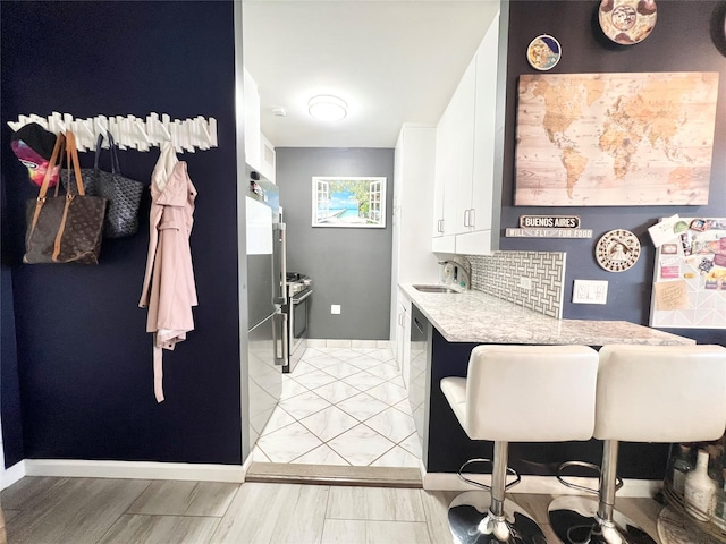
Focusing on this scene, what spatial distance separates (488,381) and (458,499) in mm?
889

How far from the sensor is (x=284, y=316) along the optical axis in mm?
2473

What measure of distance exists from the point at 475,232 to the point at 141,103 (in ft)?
6.53

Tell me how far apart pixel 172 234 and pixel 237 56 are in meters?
0.98

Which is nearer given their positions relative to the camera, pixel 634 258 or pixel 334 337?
pixel 634 258

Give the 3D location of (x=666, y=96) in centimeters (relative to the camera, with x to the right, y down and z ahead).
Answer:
(146, -84, 139)

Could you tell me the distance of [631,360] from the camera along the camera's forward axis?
3.60 feet

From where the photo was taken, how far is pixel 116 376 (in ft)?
5.26

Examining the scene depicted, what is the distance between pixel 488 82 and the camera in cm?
165

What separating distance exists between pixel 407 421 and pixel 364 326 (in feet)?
5.68

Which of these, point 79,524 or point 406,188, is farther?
point 406,188

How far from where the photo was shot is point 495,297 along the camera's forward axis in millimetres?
2291

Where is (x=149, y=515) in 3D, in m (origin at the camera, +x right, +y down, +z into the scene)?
(-1.05, 1.19, 1.42)

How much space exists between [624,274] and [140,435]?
277 cm

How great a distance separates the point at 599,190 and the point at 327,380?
2584mm

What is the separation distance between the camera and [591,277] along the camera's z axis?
1521 millimetres

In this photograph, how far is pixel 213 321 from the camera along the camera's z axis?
1.58 meters

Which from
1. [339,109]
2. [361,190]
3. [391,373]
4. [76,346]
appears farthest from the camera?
[361,190]

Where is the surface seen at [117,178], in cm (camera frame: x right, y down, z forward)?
(-117, -45, 139)

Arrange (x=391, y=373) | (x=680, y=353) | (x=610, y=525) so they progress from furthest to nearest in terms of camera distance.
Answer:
(x=391, y=373) → (x=610, y=525) → (x=680, y=353)

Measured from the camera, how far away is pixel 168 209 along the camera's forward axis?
138 cm

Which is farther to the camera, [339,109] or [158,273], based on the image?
[339,109]

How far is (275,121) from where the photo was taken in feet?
9.81
